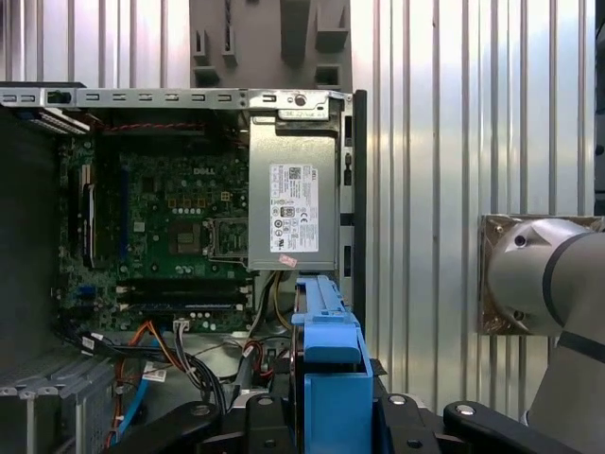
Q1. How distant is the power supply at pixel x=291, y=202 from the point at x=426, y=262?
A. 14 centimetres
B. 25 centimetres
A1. B.

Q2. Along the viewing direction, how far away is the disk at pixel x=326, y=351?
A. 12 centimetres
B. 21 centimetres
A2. A.

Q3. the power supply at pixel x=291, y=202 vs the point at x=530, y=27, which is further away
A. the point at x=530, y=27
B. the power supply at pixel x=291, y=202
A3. A.

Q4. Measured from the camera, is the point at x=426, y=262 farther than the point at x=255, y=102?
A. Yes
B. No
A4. A.

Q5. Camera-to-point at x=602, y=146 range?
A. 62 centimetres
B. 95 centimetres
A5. B.

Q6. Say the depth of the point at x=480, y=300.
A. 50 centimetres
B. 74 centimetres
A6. A.

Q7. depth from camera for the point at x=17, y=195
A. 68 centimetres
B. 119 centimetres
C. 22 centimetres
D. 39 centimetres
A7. D.

